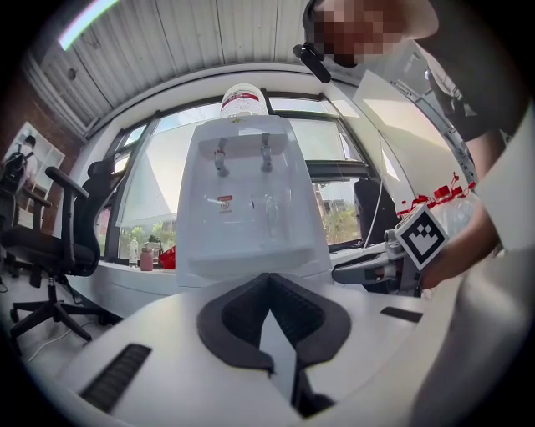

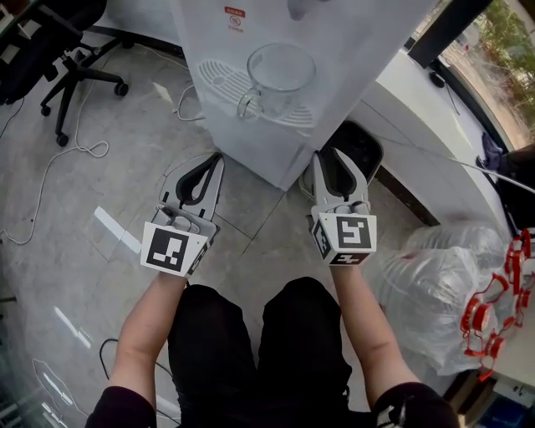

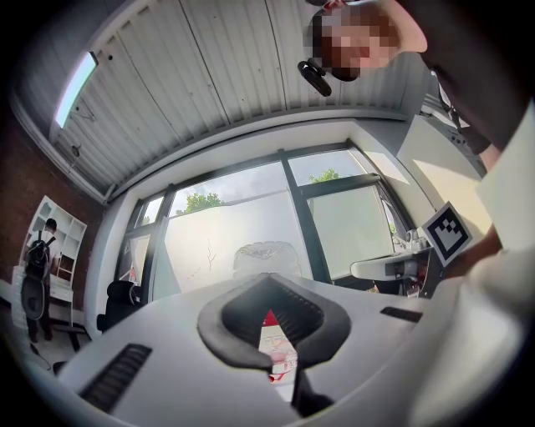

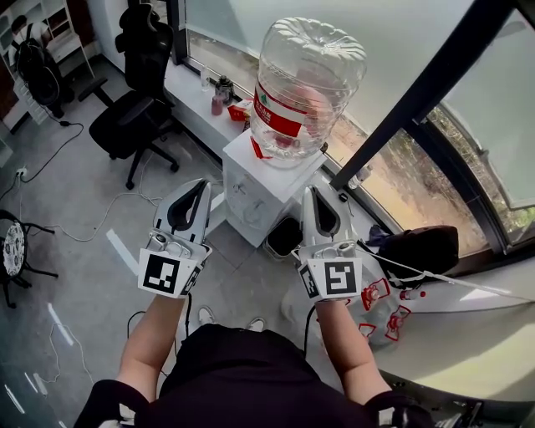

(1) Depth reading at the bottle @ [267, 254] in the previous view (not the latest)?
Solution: 371 mm
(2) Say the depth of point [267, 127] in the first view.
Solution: 313 mm
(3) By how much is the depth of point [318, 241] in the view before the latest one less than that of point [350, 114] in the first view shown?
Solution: 236 mm
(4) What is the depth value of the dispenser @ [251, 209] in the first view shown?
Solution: 267 mm
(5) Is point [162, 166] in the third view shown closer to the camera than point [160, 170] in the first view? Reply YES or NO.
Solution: NO
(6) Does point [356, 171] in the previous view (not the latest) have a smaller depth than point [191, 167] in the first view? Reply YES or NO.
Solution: NO
